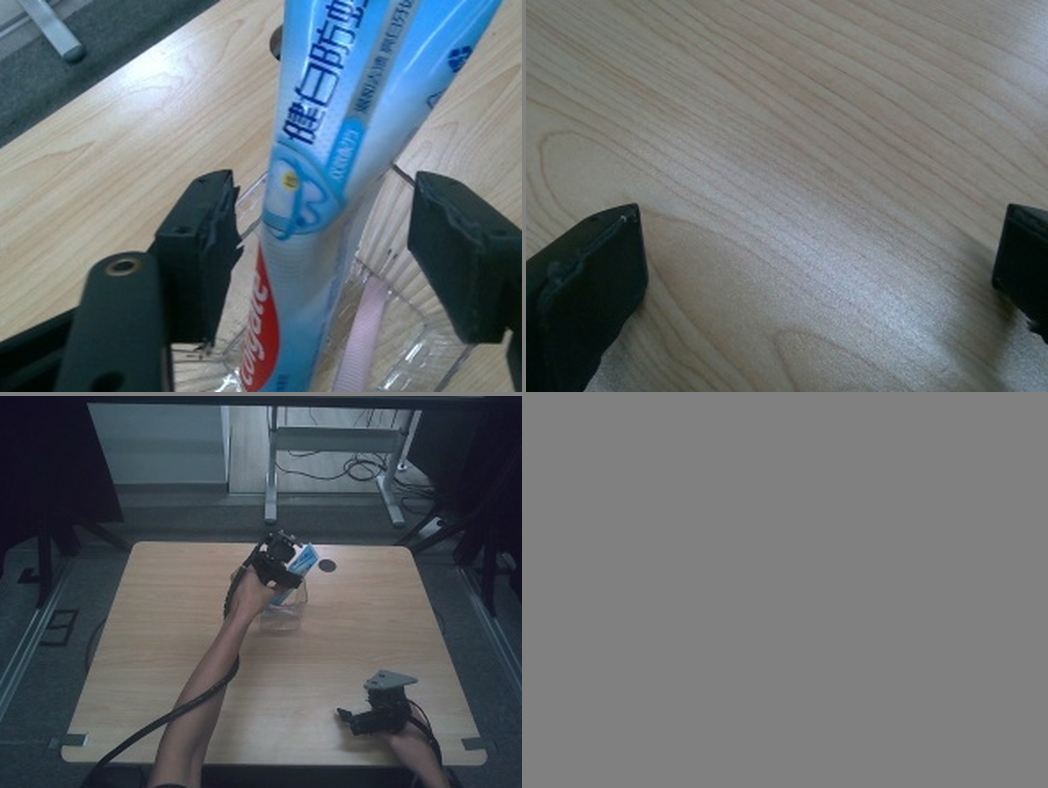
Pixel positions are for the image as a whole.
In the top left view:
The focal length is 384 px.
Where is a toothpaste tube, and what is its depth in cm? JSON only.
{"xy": [323, 214], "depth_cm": 11.1}
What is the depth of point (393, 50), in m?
0.093
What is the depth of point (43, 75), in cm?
113.0
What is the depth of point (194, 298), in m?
0.080
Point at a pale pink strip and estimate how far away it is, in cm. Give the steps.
Location: (358, 348)
Endpoints: (346, 345), (373, 352)
Size in pixels = √((373 − 346)² + (352 − 345)²) = 28 px
Actual size ≈ 1.2 cm
Distance from the camera = focal length × actual size / size in pixels = 384 × 1.2 / 28 = 16.5 cm
